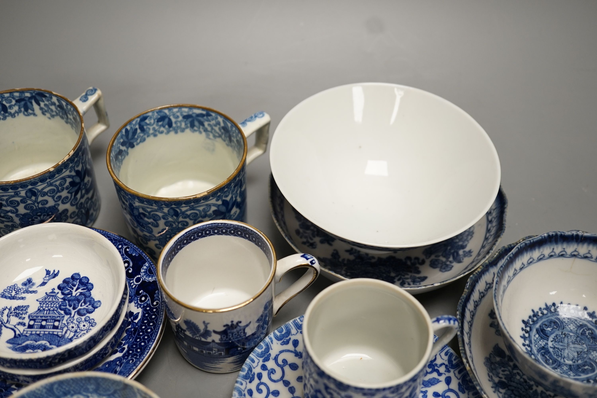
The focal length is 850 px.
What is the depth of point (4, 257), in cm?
45.9
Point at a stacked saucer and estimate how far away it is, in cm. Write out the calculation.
Pixel: (386, 185)
Edge pixels: (271, 145), (504, 226)
Apparent size = sqrt((504 - 271)**2 + (226 - 145)**2) = 247 px
Real size ~ 15.4 cm
Depth = focal length * real size / apparent size = 850 * 15.4 / 247 = 53.0 cm
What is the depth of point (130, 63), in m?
0.67
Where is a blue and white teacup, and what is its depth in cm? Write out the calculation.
Pixel: (181, 169)
Edge pixels: (120, 204), (268, 119)
Apparent size = sqrt((268 - 120)**2 + (204 - 119)**2) = 171 px
Real size ~ 10.4 cm
Depth = focal length * real size / apparent size = 850 * 10.4 / 171 = 51.7 cm
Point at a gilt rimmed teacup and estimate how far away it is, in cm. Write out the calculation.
Pixel: (224, 290)
Edge pixels: (188, 361), (257, 229)
Apparent size = sqrt((257 - 188)**2 + (361 - 229)**2) = 149 px
Real size ~ 7.9 cm
Depth = focal length * real size / apparent size = 850 * 7.9 / 149 = 45.1 cm
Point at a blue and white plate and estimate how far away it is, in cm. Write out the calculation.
Pixel: (396, 262)
Edge pixels: (287, 241), (488, 255)
Apparent size = sqrt((488 - 287)**2 + (255 - 241)**2) = 201 px
Real size ~ 11.8 cm
Depth = focal length * real size / apparent size = 850 * 11.8 / 201 = 49.9 cm
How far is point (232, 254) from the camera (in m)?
0.47
